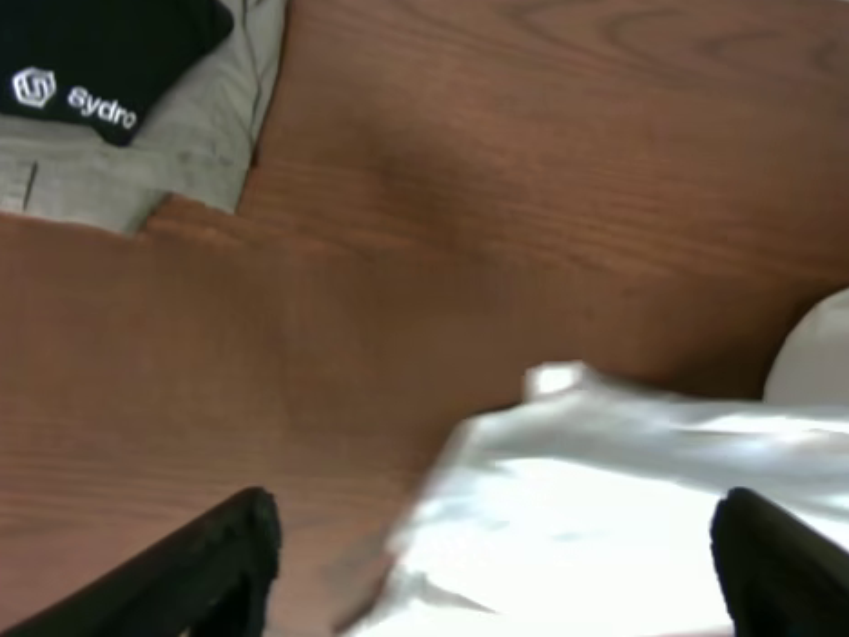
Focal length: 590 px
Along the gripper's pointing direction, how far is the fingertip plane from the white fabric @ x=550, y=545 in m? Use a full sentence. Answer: The remaining forward travel before the fingers are even with the white fabric @ x=550, y=545 is 0.21 m.
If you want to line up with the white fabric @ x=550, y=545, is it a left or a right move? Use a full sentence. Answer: With respect to the fingers, the white fabric @ x=550, y=545 is located on the right.
